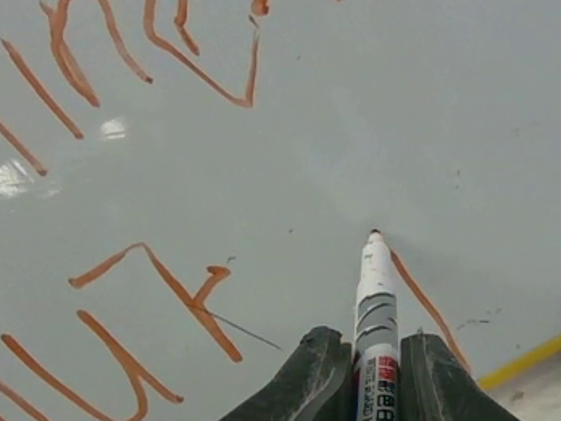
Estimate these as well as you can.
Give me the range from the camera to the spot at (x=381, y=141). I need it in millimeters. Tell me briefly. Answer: Looking through the camera, the spot at (x=381, y=141) is about 195mm away.
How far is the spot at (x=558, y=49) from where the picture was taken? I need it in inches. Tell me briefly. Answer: The distance from the camera to the spot at (x=558, y=49) is 7.3in.
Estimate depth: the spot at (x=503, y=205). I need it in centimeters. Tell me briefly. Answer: The distance between the lens and the spot at (x=503, y=205) is 20.3cm.
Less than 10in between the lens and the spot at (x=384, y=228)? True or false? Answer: true
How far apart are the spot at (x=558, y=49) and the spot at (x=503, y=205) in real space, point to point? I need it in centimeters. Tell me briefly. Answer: Measured in 3D, the distance from the spot at (x=558, y=49) to the spot at (x=503, y=205) is 4.7cm.
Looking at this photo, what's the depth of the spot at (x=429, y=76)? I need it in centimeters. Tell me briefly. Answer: The estimated depth of the spot at (x=429, y=76) from the camera is 18.9cm.
